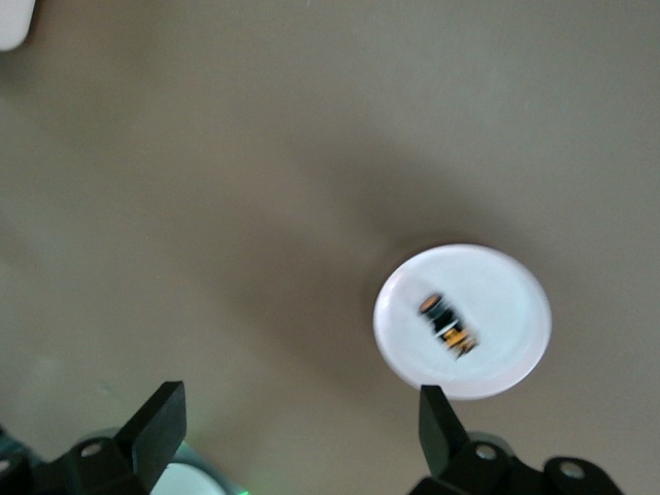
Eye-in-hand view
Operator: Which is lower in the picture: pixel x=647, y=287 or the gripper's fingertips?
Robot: the gripper's fingertips
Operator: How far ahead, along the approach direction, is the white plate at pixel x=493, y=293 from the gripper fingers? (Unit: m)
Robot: 0.268 meters
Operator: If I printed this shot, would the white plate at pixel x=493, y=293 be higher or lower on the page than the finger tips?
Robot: higher
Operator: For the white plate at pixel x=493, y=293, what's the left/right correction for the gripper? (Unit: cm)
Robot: right by 18.8 centimeters
